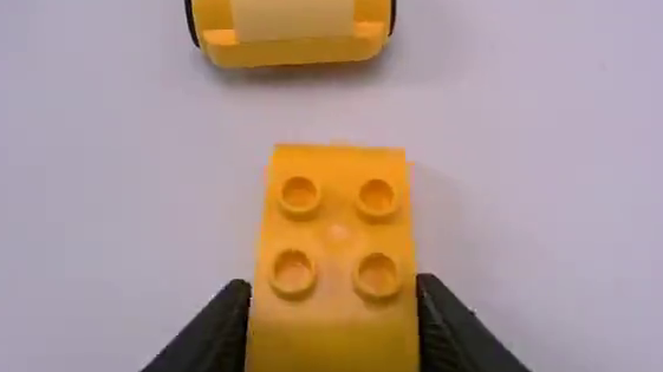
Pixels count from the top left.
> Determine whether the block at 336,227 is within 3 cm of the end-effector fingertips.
Yes
